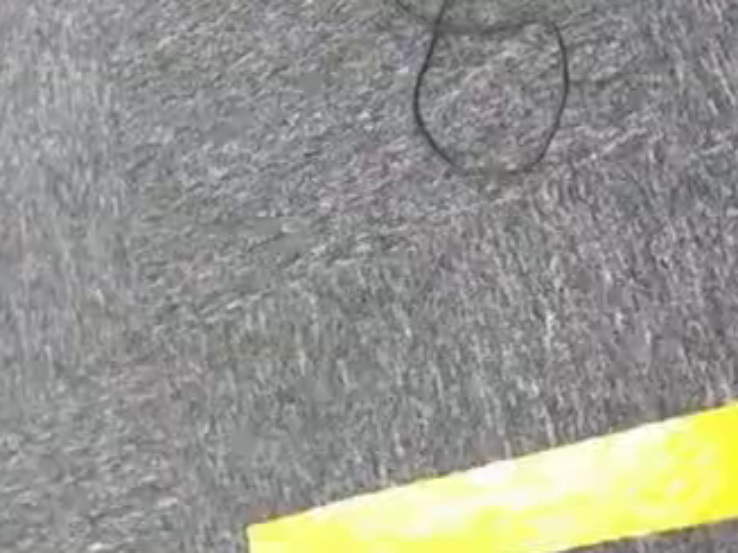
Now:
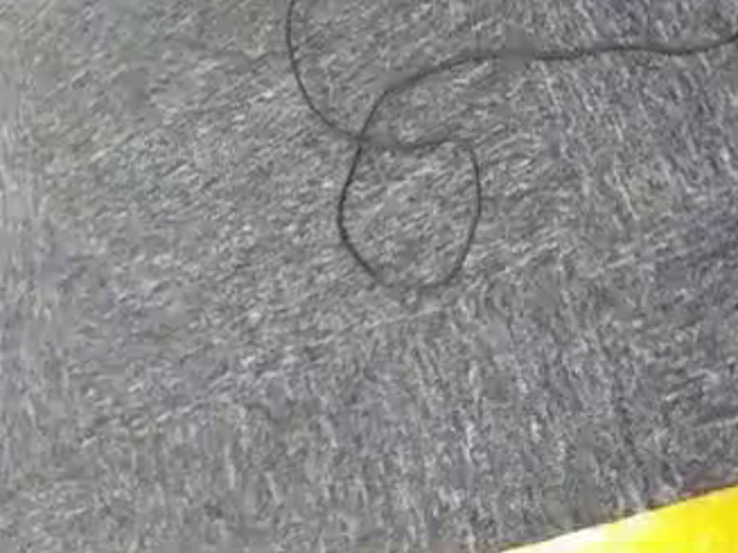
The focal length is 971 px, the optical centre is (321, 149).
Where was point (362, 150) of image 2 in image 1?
[439, 34]
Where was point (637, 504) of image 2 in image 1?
[727, 395]
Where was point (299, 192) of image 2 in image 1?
[372, 78]
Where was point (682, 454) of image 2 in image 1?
out of view
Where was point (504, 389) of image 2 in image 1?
[587, 278]
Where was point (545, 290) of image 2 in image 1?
[633, 177]
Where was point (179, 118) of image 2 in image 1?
[245, 4]
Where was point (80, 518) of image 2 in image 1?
[150, 402]
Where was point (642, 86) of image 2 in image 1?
out of view
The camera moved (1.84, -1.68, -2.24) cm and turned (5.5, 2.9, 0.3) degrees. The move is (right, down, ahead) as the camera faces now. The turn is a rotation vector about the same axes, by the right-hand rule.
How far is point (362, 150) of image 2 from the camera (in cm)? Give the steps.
Match in image 1: (439, 34)
Lens distortion: small
Corrected for the turn = (439, 34) rotated by (-5.5, -2.9, -0.3) degrees = (388, 128)
Shift in x = 388 − 362 = 26 px
Pixels from centre = 388 − 321 = 67 px
Depth = (focal length × move right − pixels from centre × move ahead) / shift = (971 × 1.84 − 67 × (-2.24)) / 26 = (1786.64 − (-150.08)) / 26 = 1936.72 / 26 = 74.5 cm
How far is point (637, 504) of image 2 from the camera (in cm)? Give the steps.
Match in image 1: (727, 395)
Lens distortion: small
Corrected for the turn = (727, 395) rotated by (-5.5, -2.9, -0.3) degrees = (683, 489)
Shift in x = 683 − 637 = 46 px
Pixels from centre = 683 − 321 = 362 px
Depth = (focal length × move right − pixels from centre × move ahead) / shift = (971 × 1.84 − 362 × (-2.24)) / 46 = (1786.64 − (-810.88)) / 46 = 2597.52 / 46 = 56.5 cm
